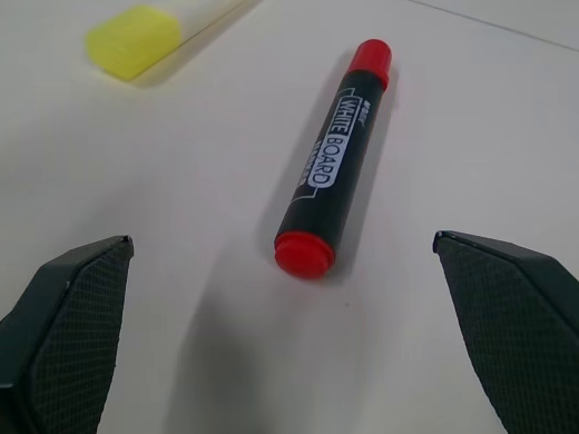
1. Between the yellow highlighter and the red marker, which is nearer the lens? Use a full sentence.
Between the red marker and the yellow highlighter, the one that comes first in depth is the red marker.
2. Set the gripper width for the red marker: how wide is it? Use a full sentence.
A grasp on the red marker requires a jaw opening of about 1.8 centimetres.
